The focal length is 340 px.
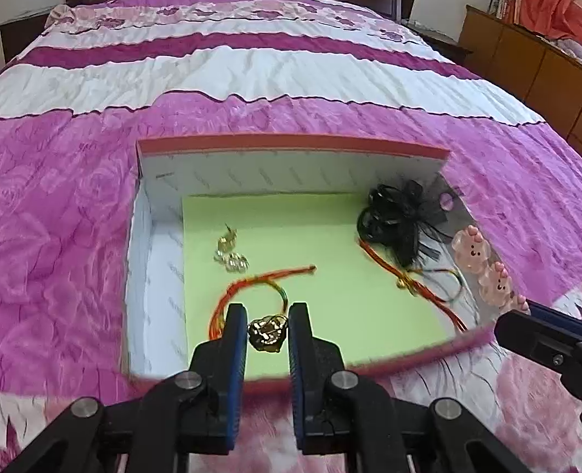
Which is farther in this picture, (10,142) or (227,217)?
(10,142)

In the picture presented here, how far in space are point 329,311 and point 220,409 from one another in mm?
181

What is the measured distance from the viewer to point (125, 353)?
0.505 ft

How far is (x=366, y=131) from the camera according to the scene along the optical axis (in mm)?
445

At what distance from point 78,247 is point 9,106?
1.338 ft

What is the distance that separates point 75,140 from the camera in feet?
1.10

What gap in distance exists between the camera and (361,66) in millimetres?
695

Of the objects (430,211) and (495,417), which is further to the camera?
(430,211)

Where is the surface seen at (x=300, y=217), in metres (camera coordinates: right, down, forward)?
(0.008, -0.017, 0.301)

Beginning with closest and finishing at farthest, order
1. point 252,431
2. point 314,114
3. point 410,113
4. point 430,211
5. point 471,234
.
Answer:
point 471,234 → point 252,431 → point 430,211 → point 314,114 → point 410,113

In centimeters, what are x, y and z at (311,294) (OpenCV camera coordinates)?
(1.6, 4.4, 25.4)

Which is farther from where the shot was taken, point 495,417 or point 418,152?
point 418,152

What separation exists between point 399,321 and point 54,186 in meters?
0.33

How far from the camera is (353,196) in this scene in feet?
1.02

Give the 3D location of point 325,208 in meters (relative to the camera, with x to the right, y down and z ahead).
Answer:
(0.031, -0.025, 0.307)

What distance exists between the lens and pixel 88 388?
6.59 inches

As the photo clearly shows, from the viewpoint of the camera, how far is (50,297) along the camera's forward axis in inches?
7.97

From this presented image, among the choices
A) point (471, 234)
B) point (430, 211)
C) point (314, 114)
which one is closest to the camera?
point (471, 234)

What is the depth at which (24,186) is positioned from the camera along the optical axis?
0.26 metres

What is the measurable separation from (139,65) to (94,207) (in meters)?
0.46

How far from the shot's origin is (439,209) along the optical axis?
31.3 cm

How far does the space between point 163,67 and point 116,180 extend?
389mm

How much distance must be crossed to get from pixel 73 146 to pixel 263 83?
1.046 feet
